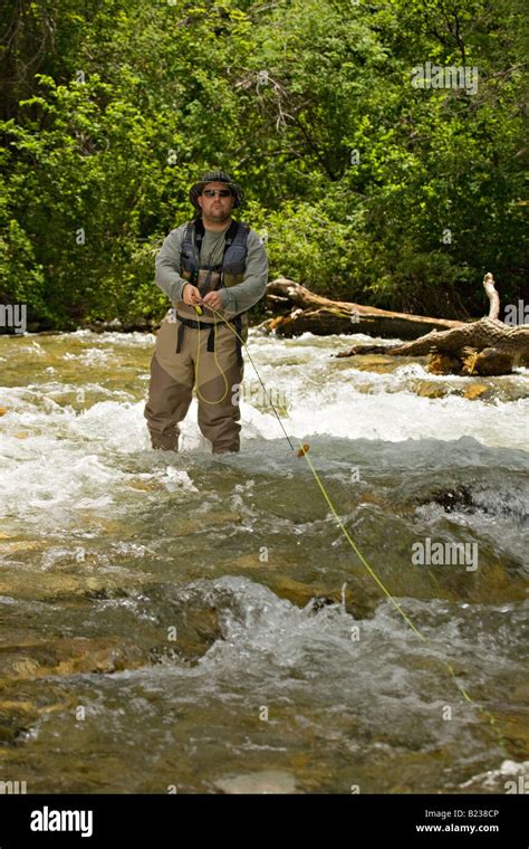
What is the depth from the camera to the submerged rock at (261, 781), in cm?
343.6
